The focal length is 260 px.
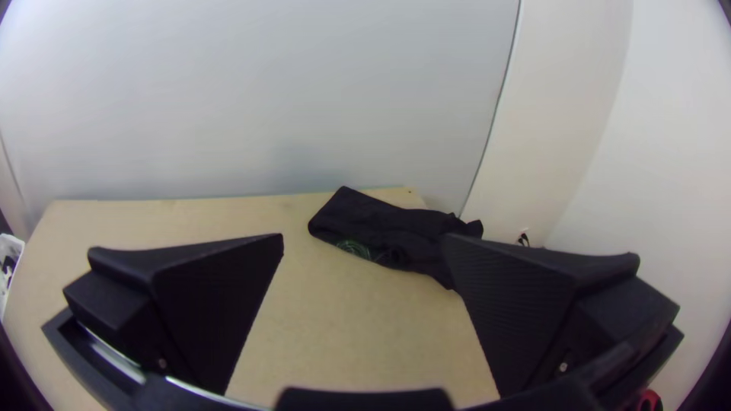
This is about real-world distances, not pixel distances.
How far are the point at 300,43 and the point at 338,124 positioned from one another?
20.6 cm

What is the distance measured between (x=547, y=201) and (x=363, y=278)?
3.680 ft

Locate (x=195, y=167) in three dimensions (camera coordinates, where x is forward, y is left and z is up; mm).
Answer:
(536, 412, 16)

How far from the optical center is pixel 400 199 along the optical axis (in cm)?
60.8

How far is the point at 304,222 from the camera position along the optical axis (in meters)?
0.514

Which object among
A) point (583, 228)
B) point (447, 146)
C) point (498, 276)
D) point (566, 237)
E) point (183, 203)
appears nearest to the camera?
point (498, 276)

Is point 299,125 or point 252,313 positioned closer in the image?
point 252,313

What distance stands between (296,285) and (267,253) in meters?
0.344

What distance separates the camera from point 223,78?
17.98 inches

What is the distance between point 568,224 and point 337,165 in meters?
1.423

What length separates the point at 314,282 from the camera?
400 mm

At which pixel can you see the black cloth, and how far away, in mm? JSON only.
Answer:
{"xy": [388, 229], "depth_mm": 468}

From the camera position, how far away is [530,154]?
2.733ft

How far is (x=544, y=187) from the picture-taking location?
99.4 centimetres

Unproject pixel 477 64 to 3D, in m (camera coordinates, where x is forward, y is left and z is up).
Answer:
(0.592, -0.290, 0.286)

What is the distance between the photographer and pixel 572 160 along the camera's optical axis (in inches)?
37.70

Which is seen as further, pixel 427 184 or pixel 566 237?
pixel 566 237

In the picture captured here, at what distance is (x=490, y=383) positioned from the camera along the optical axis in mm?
258
